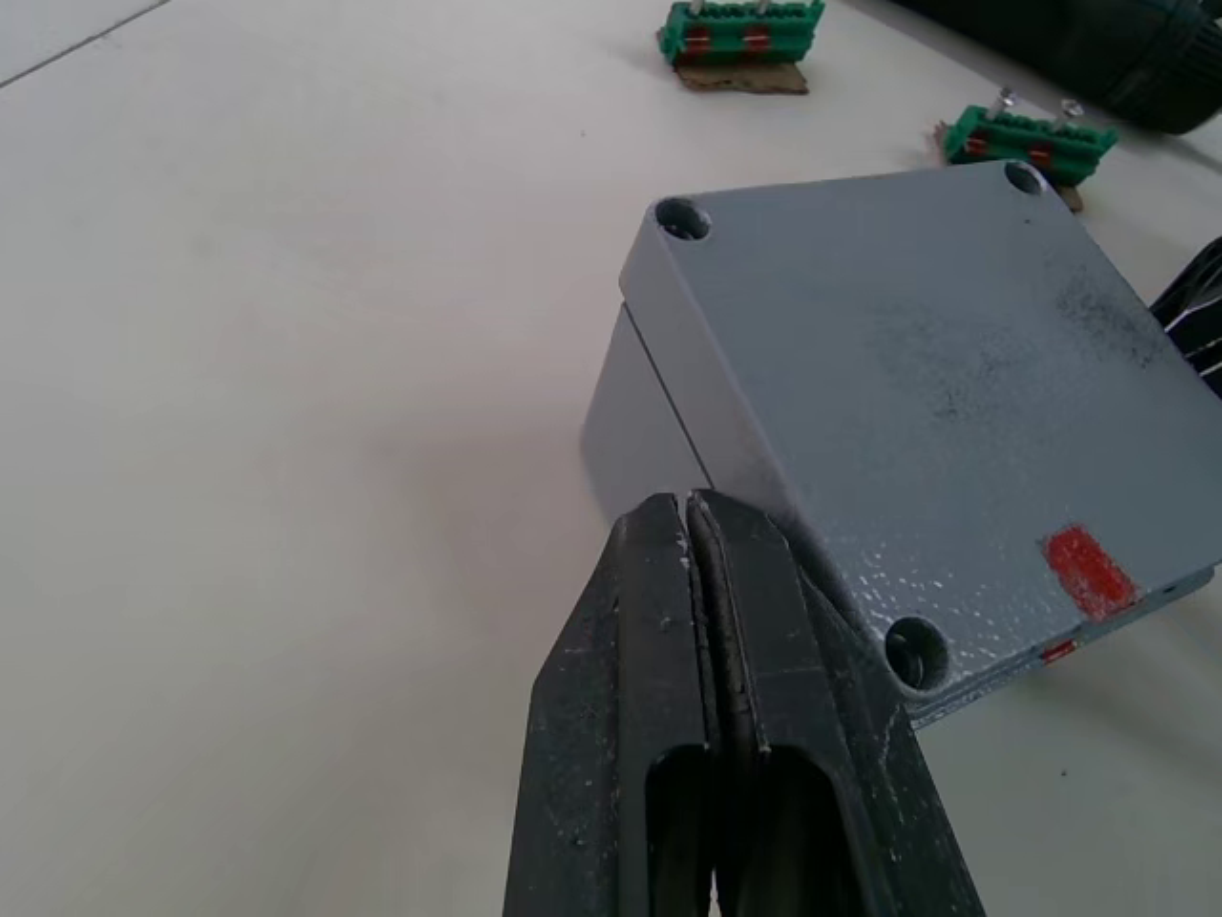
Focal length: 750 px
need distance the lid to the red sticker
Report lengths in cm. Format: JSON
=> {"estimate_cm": 3.4}
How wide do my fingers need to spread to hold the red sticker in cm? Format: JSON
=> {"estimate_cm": 1.2}
